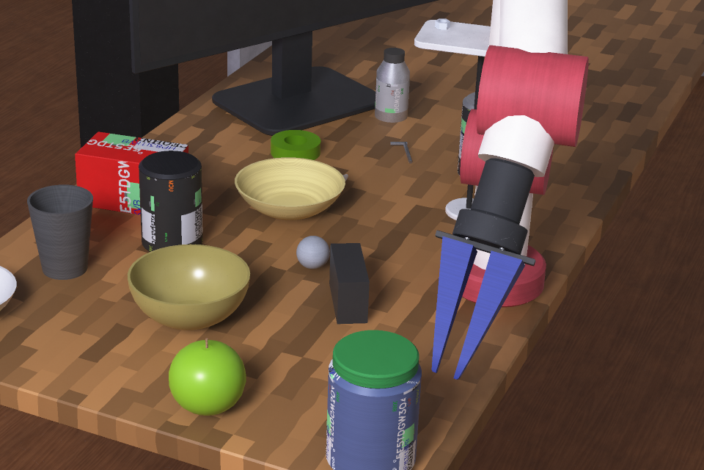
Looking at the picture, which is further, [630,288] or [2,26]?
[2,26]

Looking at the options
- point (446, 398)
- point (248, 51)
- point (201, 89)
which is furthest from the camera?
point (201, 89)

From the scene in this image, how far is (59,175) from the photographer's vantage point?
367.4cm

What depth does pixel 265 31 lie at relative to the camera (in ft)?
6.773

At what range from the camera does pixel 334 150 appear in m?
2.019

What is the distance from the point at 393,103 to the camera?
6.882 feet

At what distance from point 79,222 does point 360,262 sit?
324 mm

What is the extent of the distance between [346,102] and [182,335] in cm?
66.2

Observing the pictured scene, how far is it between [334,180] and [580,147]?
39.6cm

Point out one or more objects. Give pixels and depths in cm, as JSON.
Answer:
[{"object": "can", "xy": [170, 200], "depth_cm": 169.9}]

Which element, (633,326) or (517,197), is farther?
(633,326)

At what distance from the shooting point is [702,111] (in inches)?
164.38

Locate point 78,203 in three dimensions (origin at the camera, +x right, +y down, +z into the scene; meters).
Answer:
(-0.320, -0.037, 1.696)

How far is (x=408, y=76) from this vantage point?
2.093 m

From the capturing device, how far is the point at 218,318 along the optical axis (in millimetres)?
1570

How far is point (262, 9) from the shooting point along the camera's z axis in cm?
204.6

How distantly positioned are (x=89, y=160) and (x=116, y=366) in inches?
14.75

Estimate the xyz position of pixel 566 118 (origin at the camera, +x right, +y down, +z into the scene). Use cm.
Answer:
(19.8, -10.7, 133.3)
